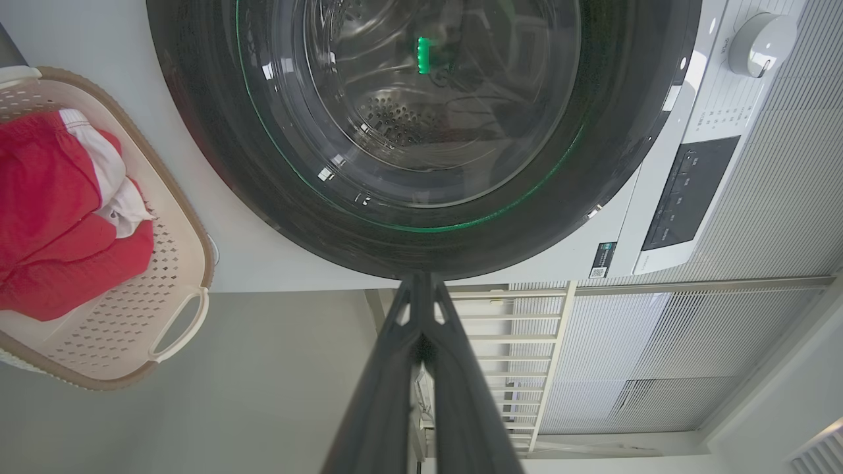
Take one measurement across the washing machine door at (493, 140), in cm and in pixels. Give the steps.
True size ≈ 48.0 cm
Opposite edges: (196, 140), (654, 140)
Size in the image = 654 − 196 = 458 px
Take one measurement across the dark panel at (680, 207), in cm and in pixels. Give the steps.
True size ≈ 15.5 cm
Opposite edges: (663, 247), (710, 140)
Size in the image = √((710 − 663)² + (247 − 140)²) = 117 px
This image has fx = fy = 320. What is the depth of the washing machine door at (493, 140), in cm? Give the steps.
Depth = focal length × true size / size in the image = 320 × 48.0 / 458 = 33.5 cm
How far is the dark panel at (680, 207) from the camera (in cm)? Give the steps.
Depth = focal length × true size / size in the image = 320 × 15.5 / 117 = 42.4 cm
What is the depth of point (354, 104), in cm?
38.7
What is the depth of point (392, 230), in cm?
41.0
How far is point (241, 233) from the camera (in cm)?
46.9
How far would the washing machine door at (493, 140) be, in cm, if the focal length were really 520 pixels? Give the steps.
Depth = focal length × true size / size in the image = 520 × 48.0 / 458 = 54.5 cm
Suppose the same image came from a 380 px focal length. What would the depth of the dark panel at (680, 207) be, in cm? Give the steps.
Depth = focal length × true size / size in the image = 380 × 15.5 / 117 = 50.3 cm
